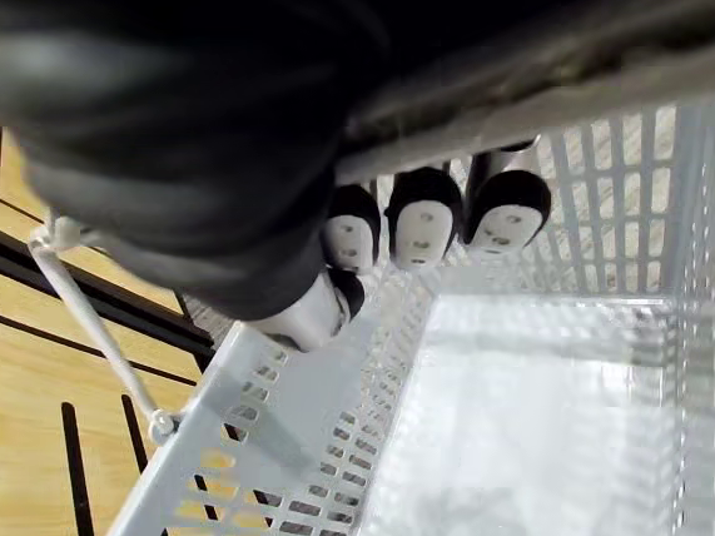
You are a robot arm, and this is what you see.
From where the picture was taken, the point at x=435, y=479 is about 30.4 cm away.
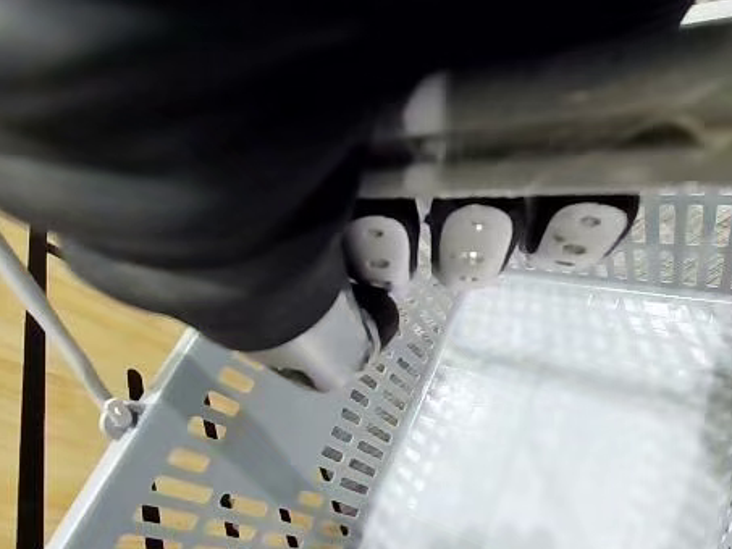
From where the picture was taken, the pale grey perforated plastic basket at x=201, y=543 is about 24.0 cm away.
